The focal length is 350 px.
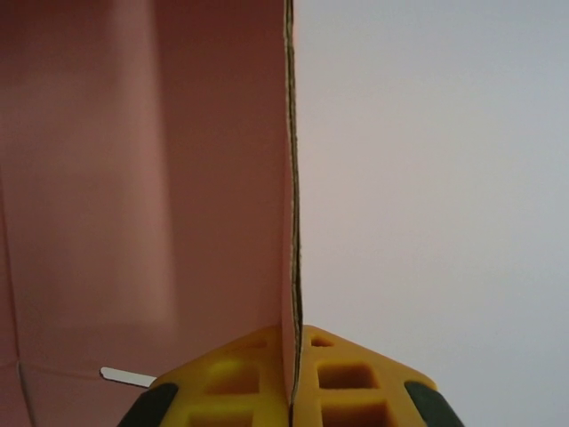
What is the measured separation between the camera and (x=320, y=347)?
77 millimetres

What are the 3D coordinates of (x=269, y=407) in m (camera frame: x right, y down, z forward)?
(-0.003, 0.033, 0.058)

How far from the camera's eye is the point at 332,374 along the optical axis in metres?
0.07

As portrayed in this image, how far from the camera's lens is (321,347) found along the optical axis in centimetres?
7.7

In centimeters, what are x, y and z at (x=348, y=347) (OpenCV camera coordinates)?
(1.4, 3.0, 7.8)

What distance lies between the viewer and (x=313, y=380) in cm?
6.6

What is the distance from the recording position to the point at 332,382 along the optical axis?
2.91 inches

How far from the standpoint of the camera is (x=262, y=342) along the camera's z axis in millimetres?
81

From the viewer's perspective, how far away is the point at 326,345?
8.0 centimetres

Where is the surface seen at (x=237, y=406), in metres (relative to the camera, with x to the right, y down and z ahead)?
(-0.008, 0.033, 0.060)

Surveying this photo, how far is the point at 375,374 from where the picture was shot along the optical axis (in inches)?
2.65

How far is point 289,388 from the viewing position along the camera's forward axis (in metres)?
0.06
